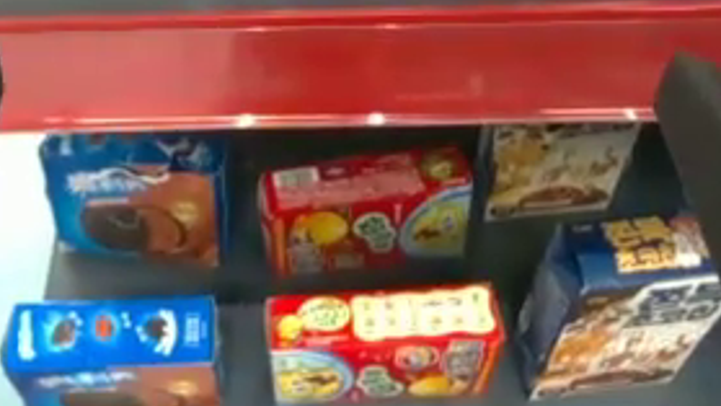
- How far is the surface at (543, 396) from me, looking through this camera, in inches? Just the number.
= 23.3
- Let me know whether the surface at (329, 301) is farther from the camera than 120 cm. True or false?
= False
